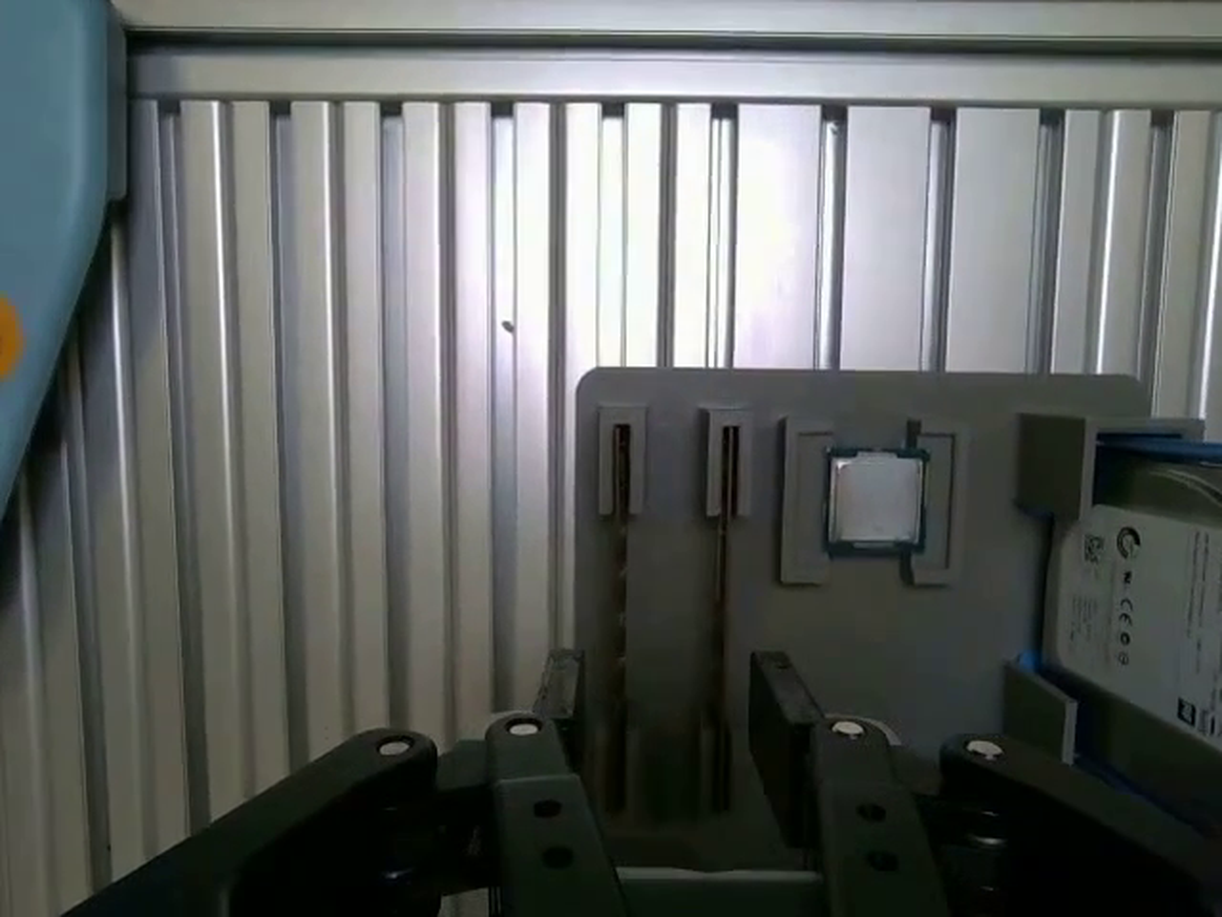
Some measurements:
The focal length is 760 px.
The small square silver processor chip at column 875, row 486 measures 0.032 metres across.
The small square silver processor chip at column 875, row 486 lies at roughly 0.261 metres from the camera.
